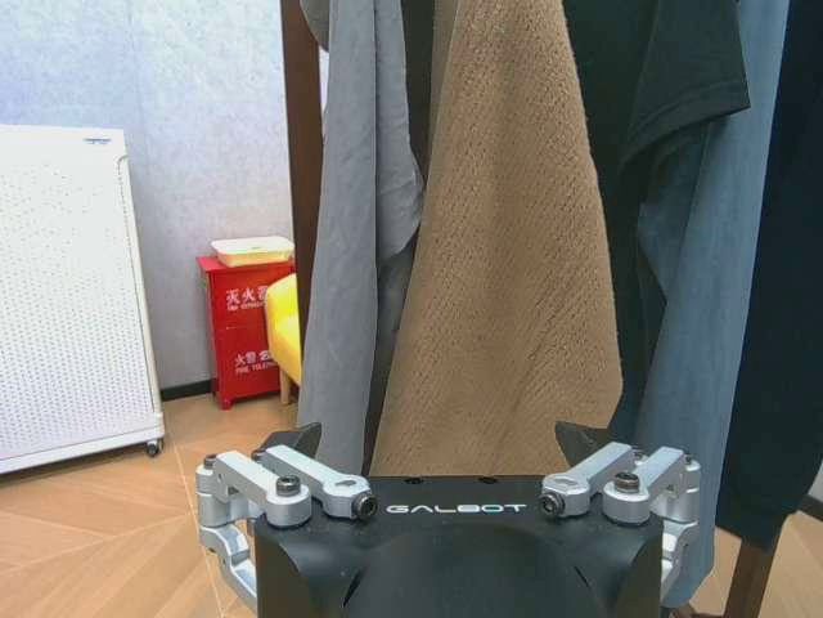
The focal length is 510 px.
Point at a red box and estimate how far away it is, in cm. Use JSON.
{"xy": [244, 370], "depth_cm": 198.9}
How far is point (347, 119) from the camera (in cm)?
28.8
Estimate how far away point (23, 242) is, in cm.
130.8
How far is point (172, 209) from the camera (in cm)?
190.5
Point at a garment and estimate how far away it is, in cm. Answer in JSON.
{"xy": [502, 379], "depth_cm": 34.6}
